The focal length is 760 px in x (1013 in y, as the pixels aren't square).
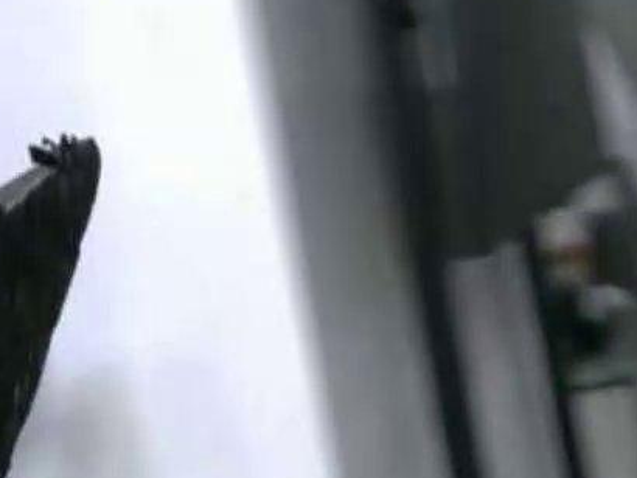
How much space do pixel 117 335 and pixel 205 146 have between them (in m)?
0.223

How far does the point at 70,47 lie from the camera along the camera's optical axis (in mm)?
918

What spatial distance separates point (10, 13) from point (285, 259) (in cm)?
46.0

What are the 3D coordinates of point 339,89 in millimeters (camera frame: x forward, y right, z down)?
(895, 25, -134)

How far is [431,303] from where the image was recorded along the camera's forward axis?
0.863 m

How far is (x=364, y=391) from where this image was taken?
0.869 m

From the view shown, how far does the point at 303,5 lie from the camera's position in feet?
2.814

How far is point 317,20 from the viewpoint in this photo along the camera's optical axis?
87.6cm

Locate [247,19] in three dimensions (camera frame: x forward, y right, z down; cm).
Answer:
(79.0, -7.4, -17.4)

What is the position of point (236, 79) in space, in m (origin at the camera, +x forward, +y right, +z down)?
(0.803, -0.087, -0.128)

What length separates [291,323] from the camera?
800mm

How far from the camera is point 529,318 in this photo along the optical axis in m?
1.344

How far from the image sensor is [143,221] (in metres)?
0.888

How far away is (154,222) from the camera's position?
2.887ft
